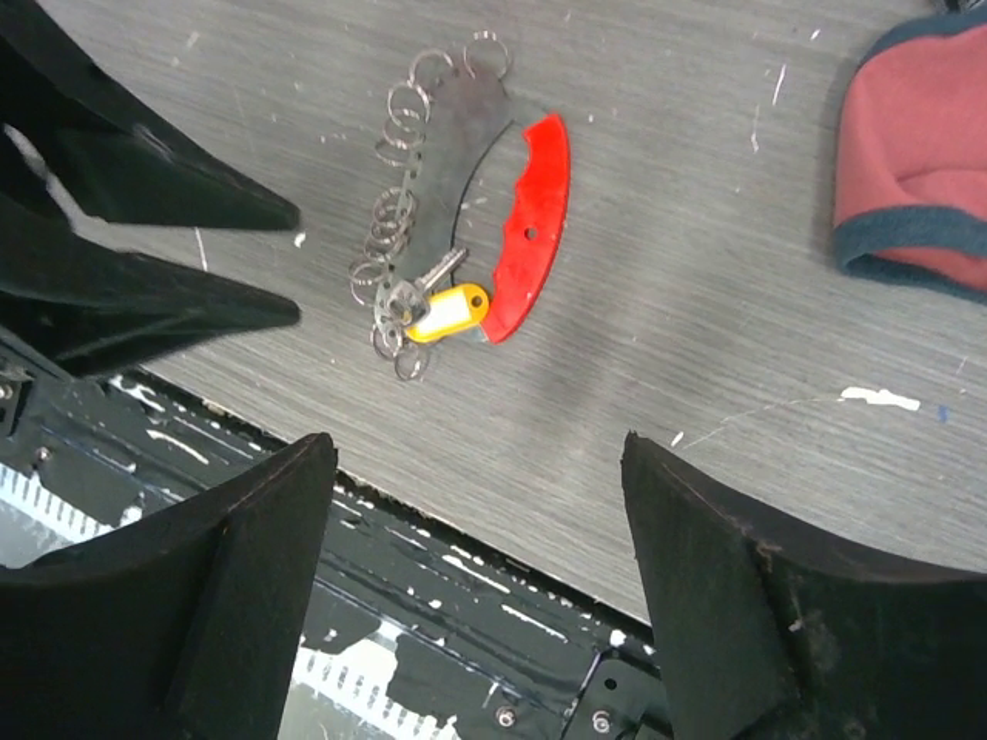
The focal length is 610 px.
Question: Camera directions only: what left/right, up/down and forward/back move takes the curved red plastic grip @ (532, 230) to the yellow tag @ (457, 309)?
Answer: left by 3.9 centimetres, down by 3.9 centimetres and forward by 0.8 centimetres

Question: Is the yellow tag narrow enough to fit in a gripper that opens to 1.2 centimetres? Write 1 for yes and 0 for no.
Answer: 0

